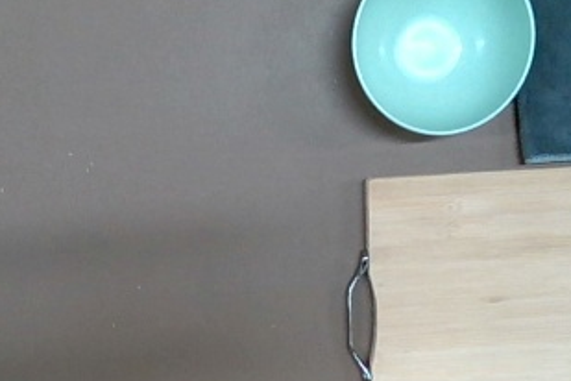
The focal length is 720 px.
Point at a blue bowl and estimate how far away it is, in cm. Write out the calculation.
Location: (446, 15)
Edge pixels: (353, 38), (533, 38)
Span in pixels = 533 − 353 = 180 px
Actual span ≈ 13.1 cm
Distance = focal length × actual span ÷ span in pixels = 720 × 13.1 ÷ 180 = 52.4 cm
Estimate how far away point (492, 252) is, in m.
0.59
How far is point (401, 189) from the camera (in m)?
0.58
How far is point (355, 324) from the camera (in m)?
0.61
